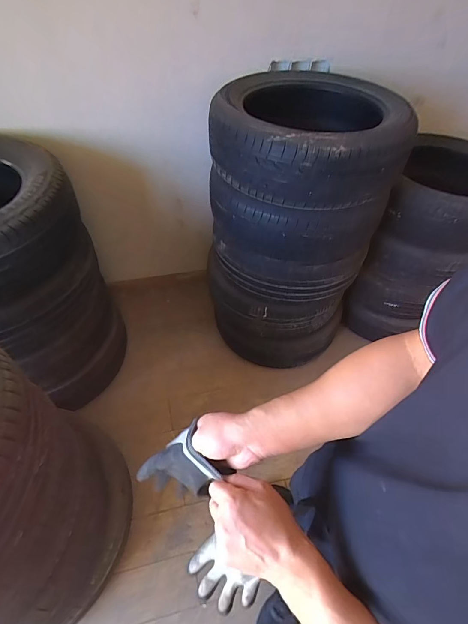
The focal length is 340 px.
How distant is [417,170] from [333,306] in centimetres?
61.9

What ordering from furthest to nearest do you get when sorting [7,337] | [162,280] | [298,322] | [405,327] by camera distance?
[162,280] > [405,327] > [298,322] > [7,337]

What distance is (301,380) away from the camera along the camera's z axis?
161.3cm

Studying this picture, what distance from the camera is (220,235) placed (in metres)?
1.32

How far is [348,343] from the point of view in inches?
68.66

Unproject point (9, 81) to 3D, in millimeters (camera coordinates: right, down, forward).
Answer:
(-770, -791, 1167)

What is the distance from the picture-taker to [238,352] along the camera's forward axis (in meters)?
1.63

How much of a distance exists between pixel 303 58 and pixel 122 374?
1.52 meters

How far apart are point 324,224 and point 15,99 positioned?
119.2cm

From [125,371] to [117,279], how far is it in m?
0.53

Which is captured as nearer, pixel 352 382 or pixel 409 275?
pixel 352 382

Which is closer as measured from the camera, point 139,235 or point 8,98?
point 8,98

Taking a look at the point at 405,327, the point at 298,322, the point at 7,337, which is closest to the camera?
the point at 7,337

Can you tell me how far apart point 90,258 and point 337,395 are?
3.704 feet

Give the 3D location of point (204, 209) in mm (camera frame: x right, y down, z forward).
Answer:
(-141, -487, 1617)

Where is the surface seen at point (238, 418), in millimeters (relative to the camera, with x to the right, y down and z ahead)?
(6, 139, 446)

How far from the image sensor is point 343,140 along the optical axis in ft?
2.91

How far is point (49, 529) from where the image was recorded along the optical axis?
0.71 meters

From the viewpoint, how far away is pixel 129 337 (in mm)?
1766

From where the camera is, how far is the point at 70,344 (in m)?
1.32

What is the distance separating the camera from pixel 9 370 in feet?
2.19

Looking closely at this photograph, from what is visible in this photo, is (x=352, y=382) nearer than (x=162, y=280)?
Yes

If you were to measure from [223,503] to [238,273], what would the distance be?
97.2cm
